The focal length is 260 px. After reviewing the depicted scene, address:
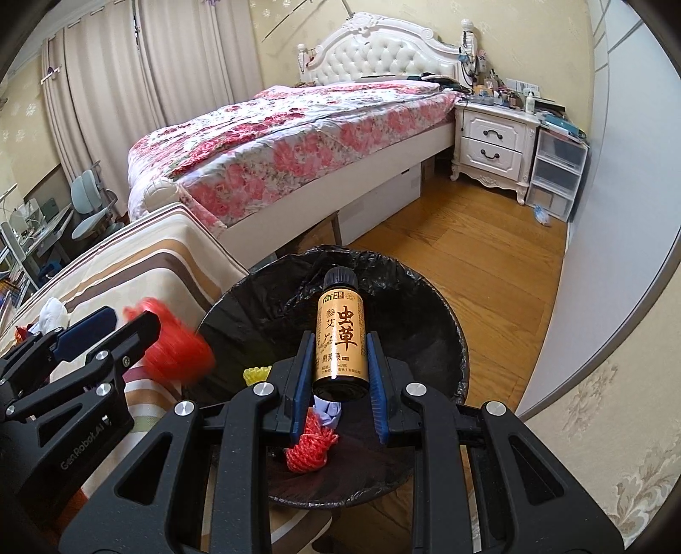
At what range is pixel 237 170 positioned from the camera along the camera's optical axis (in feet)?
2.068

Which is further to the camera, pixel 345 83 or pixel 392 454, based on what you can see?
pixel 345 83

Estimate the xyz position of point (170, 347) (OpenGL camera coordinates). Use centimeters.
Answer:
(-11.1, -4.7, -14.1)

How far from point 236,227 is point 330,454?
65.3 centimetres

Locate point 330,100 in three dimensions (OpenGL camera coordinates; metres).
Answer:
(-0.045, 0.740, -0.938)

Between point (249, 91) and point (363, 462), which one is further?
point (249, 91)

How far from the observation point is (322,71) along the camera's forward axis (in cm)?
205.2

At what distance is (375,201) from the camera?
1199 mm

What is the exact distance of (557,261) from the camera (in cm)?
95.3

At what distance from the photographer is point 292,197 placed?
0.813 meters

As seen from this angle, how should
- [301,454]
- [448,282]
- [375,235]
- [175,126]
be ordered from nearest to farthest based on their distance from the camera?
[301,454] → [448,282] → [375,235] → [175,126]

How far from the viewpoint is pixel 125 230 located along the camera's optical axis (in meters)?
0.330

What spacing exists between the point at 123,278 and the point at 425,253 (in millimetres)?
1093

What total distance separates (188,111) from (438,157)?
2.513 m

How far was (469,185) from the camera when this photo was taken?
152.5cm

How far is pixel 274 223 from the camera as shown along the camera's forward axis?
815mm

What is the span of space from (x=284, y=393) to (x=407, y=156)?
51.30 inches

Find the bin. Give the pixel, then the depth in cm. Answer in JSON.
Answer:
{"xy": [430, 324], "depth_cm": 24.9}

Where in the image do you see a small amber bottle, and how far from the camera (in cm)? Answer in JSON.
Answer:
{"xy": [341, 337], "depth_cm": 10.8}
